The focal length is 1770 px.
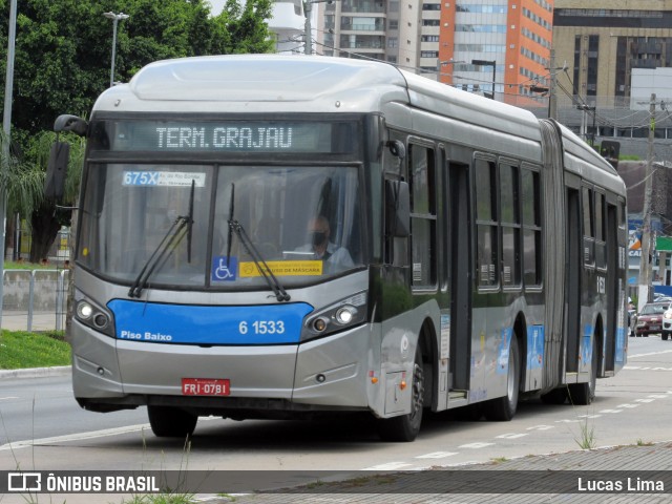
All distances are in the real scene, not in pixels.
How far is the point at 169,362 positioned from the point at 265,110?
7.10 feet

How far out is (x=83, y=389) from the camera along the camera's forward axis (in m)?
14.1

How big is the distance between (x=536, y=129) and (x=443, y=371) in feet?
15.4

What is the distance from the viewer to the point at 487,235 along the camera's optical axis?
1741cm

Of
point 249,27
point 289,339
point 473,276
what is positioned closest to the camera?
point 289,339

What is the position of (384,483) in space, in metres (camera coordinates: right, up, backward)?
(0.30, -1.44, -11.00)

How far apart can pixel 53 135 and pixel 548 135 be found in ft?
138

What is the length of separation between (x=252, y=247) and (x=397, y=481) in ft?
10.5

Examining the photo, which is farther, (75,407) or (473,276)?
(75,407)

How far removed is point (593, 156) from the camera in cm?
2392

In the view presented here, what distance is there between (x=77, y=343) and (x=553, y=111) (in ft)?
134

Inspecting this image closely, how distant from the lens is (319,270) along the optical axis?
13734 mm

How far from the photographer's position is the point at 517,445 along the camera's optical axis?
1566 cm

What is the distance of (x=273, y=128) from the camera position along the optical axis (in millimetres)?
14141

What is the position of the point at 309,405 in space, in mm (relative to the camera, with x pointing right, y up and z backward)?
(-209, -1200, -13828)

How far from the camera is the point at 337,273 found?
13773 mm

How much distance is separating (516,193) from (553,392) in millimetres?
5454

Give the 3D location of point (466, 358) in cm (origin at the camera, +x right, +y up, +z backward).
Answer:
(123, -100, -1670)

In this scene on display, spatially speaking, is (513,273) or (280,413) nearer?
(280,413)

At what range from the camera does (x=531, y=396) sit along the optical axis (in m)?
20.7

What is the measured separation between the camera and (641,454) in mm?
13391

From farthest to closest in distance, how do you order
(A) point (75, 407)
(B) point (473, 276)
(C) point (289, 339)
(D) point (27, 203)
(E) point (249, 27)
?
(E) point (249, 27) → (D) point (27, 203) → (A) point (75, 407) → (B) point (473, 276) → (C) point (289, 339)

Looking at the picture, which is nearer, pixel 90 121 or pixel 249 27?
pixel 90 121
